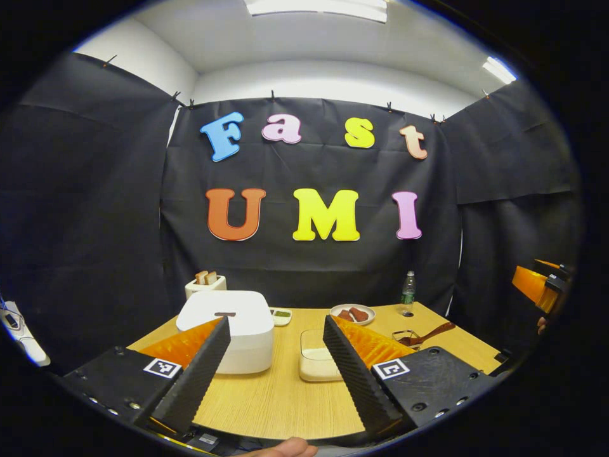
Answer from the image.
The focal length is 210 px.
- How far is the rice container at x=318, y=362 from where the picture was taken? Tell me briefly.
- It's roughly 33.6 cm from the lens.
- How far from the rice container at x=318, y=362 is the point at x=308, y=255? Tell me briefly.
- My estimate is 69.1 cm.
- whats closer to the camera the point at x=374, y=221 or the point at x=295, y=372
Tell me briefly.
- The point at x=295, y=372 is closer to the camera.
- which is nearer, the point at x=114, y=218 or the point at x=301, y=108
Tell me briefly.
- Pretty sure it's the point at x=114, y=218.
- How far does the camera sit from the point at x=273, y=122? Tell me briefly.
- Somewhere near 104.1 cm.
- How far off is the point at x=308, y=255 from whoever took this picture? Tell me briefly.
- Its depth is about 100.8 cm.
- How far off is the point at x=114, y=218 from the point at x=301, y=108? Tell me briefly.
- Around 125.2 cm, point to point.
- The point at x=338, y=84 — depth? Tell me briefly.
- Around 113.7 cm.
